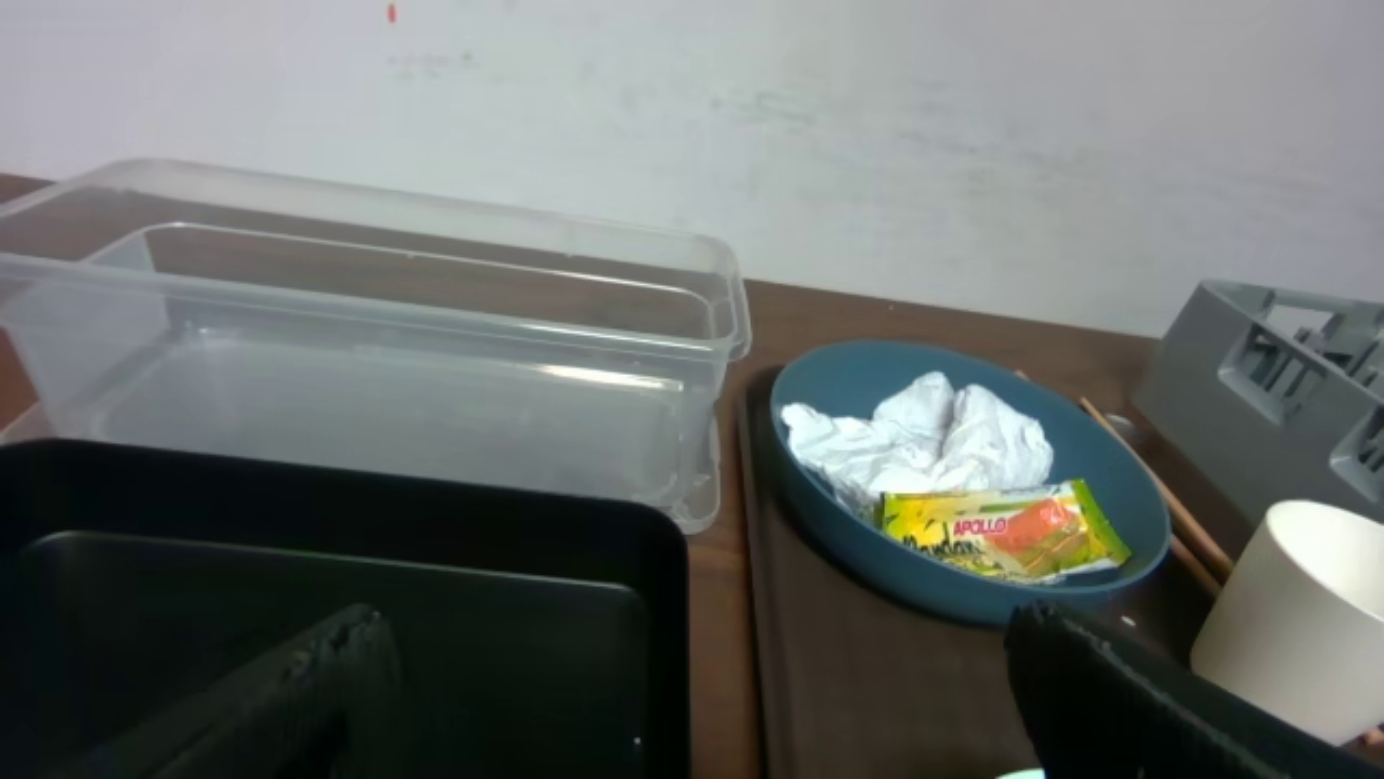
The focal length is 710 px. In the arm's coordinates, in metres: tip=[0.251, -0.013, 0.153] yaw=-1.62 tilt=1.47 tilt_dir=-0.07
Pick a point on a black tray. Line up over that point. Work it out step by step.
Black tray: pixel (184, 555)
Spot straight below the gripper: below the picture
Gap right in the picture ≈ -0.181 m
Gap up in the picture ≈ 0.142 m
Picture right, in the arm's axes = (cos(yaw), sin(yaw)) = (cos(-1.62), sin(-1.62)) = (-0.049, -0.999)
Picture up, in the arm's axes = (-sin(yaw), cos(yaw)) = (0.999, -0.049)
Move = gap right × picture right + gap up × picture up = -0.181 × (-0.049, -0.999) + 0.142 × (0.999, -0.049) = (0.151, 0.174) m
Target = tip + move = (0.251, -0.013) + (0.151, 0.174) = (0.402, 0.161) m
Length of the move = √(0.151² + 0.174²) = 0.230 m
Lined up before moving (within 0.02 m)? 0.230 ≥ 0.02, so no
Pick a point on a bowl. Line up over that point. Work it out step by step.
Bowl: pixel (844, 377)
Spot straight below the gripper: below the picture
Gap right in the picture ≈ 0.116 m
Gap up in the picture ≈ 0.309 m
Picture right, in the arm's axes = (cos(yaw), sin(yaw)) = (cos(-1.62), sin(-1.62)) = (-0.049, -0.999)
Picture up, in the arm's axes = (-sin(yaw), cos(yaw)) = (0.999, -0.049)
Move = gap right × picture right + gap up × picture up = 0.116 × (-0.049, -0.999) + 0.309 × (0.999, -0.049) = (0.303, -0.131) m
Target = tip + move = (0.251, -0.013) + (0.303, -0.131) = (0.554, -0.144) m
Length of the move = √(0.303² + (-0.131)²) = 0.330 m
Lined up before moving (within 0.02 m)? 0.330 ≥ 0.02, so no
